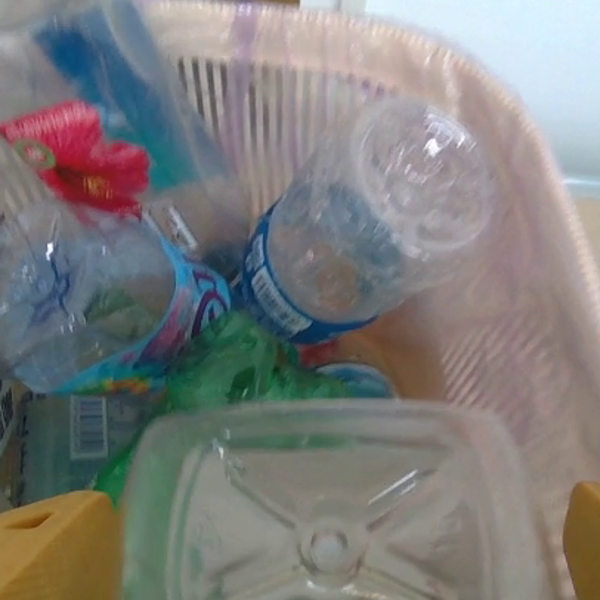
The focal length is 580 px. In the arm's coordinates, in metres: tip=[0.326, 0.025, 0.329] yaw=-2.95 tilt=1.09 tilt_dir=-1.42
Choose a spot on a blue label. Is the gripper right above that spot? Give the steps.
Blue label: pixel (272, 294)
Spot straight below the gripper: below the image
Gap right in the image ≈ -0.018 m
Gap up in the image ≈ 0.101 m
Image right, in the arm's axes = (cos(yaw), sin(yaw)) = (cos(-2.95), sin(-2.95)) = (-0.982, -0.190)
Image up, in the arm's axes = (-sin(yaw), cos(yaw)) = (0.190, -0.982)
Move = gap right · image right + gap up · image up = -0.018 · (-0.982, -0.190) + 0.101 · (0.190, -0.982) = (0.037, -0.096) m
New position = tip + move = (0.326, 0.025) + (0.037, -0.096) = (0.363, -0.071) m
Length of the move = √(0.037² + (-0.096)²) = 0.103 m
Lined up (within 0.02 m)? 0.103 ≥ 0.02, so no
